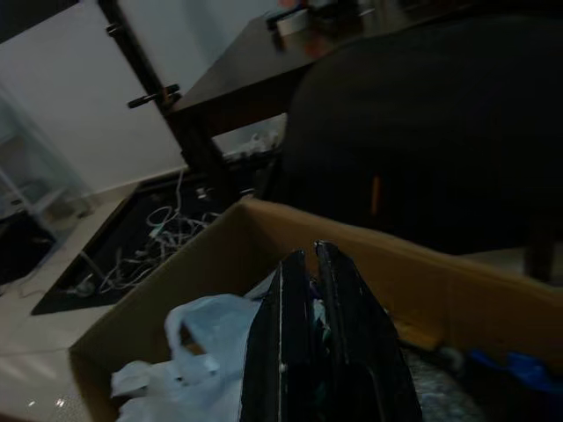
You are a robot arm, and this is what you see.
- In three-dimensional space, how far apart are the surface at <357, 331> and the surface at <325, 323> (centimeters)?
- 0.7 cm
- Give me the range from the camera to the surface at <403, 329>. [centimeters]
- 39.1 cm
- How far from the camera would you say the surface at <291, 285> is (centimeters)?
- 8.6 cm
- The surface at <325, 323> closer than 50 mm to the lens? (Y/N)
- N
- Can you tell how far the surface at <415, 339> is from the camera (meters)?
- 0.376 m
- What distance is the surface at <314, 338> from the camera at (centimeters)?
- 7.2 cm
